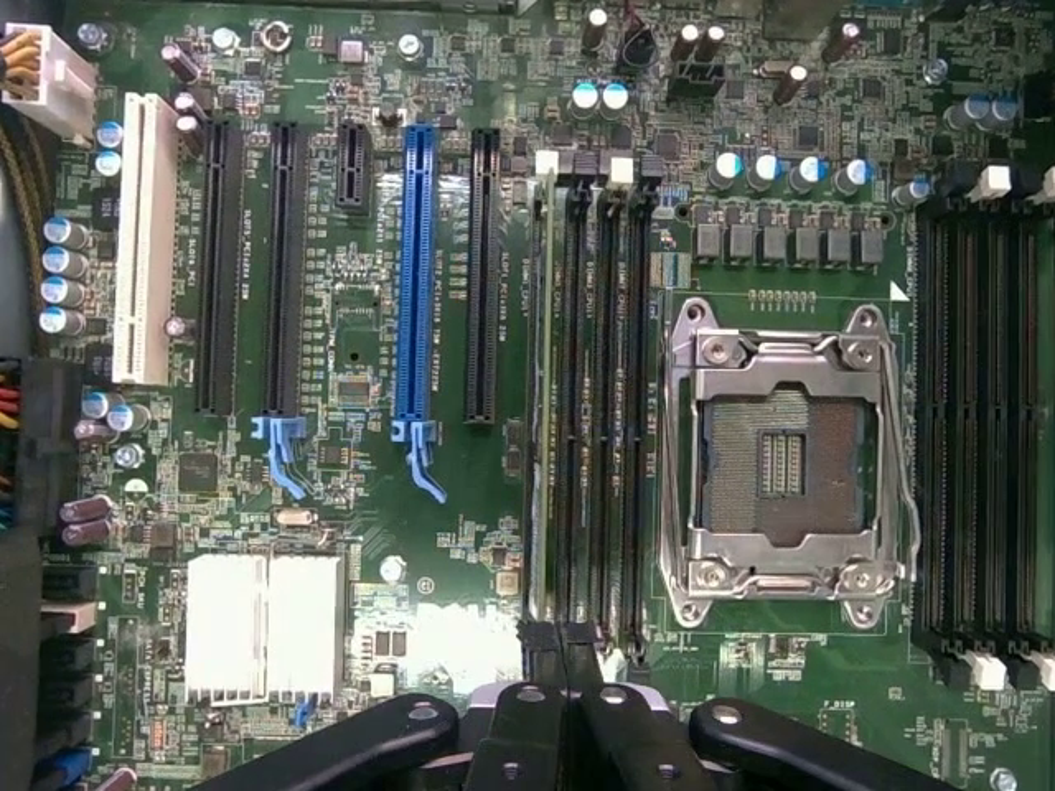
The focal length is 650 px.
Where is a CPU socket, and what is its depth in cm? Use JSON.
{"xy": [785, 498], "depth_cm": 20.3}
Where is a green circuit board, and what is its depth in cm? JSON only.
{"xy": [203, 495], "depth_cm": 20.1}
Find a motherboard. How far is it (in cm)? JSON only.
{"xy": [485, 320], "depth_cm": 20.2}
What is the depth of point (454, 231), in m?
0.20
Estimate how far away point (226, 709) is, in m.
0.20
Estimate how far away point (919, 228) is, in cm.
20.9
